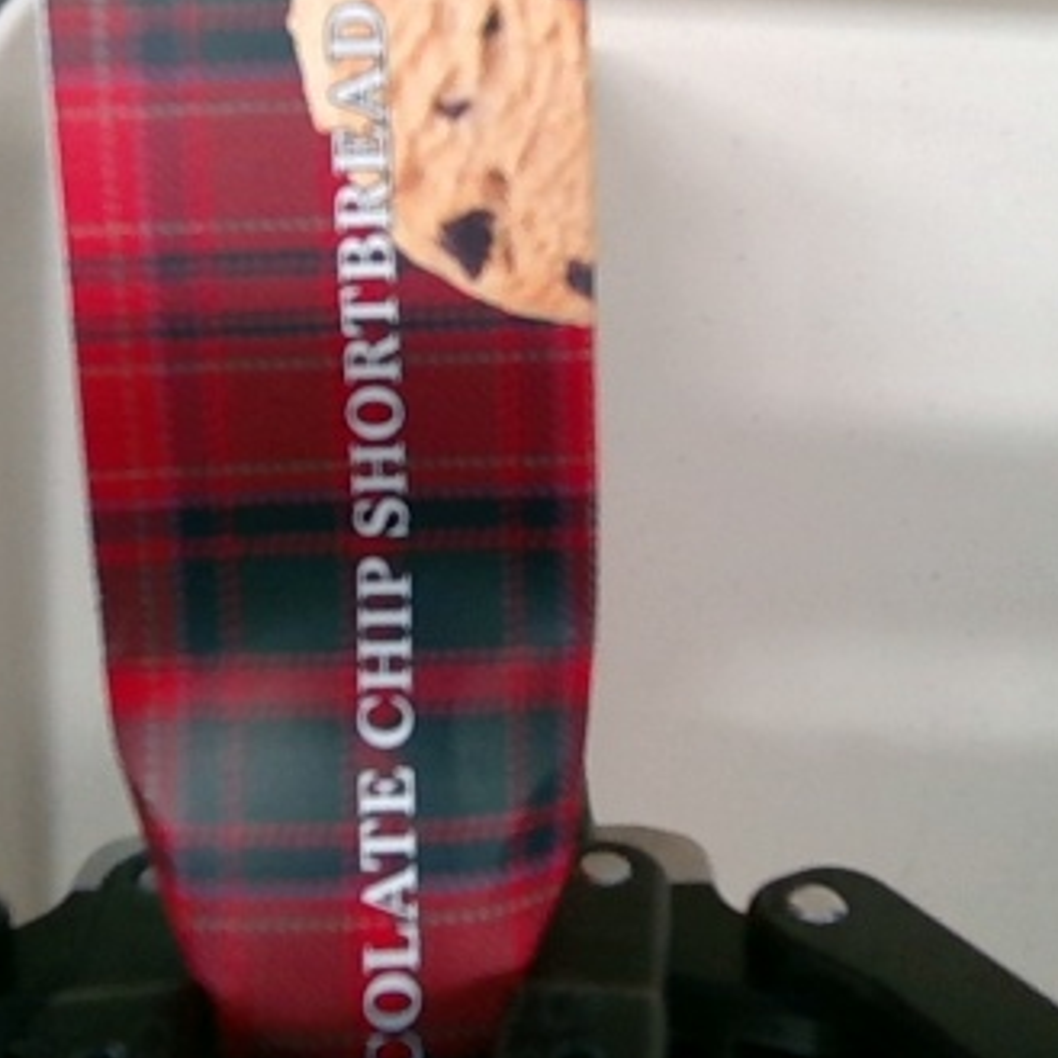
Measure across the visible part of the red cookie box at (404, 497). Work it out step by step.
Physical size ≈ 3.9 cm
Endpoints: (95, 518), (596, 485)
Apparent size = √((596 - 95)² + (518 - 485)²) = 502 px
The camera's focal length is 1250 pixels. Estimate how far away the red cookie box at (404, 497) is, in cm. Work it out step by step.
Distance from the camera = focal length · physical size / apparent size = 1250 · 3.9 / 502 = 9.7 cm
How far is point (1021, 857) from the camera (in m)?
0.202
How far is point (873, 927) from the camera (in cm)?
10.4
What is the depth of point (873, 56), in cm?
18.4
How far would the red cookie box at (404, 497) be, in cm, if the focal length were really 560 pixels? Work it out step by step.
Distance from the camera = focal length · physical size / apparent size = 560 · 3.9 / 502 = 4.4 cm
